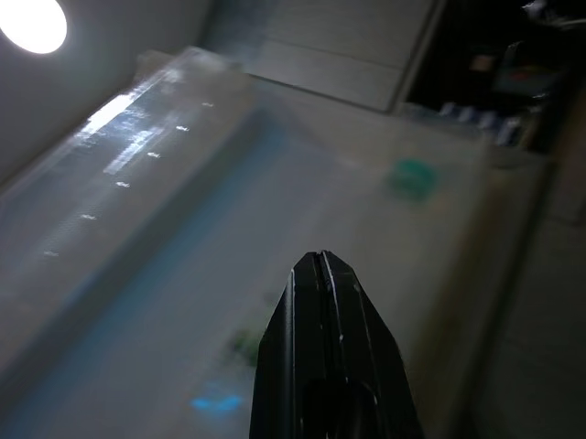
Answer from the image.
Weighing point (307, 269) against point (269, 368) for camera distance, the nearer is point (269, 368).
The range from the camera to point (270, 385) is 6.6 centimeters.
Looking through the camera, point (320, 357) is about 6.8 centimeters away.
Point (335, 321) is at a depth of 7.5 centimeters.
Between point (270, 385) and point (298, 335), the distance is 1.1 centimeters.
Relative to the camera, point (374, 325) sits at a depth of 7.6 centimeters.
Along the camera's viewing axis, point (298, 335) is 7.2 centimeters out.
